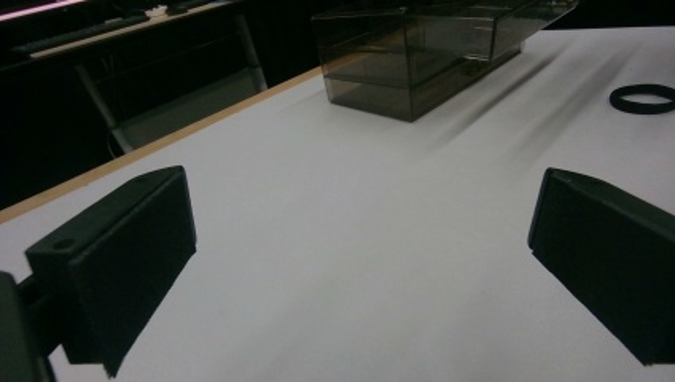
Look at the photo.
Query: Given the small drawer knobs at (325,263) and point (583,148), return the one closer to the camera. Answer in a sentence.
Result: I can't see the small drawer knobs here.
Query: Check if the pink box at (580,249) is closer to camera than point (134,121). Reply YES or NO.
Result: I don't see a pink box.
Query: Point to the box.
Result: (413,56)
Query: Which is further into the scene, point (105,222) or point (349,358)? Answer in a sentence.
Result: It's point (349,358).
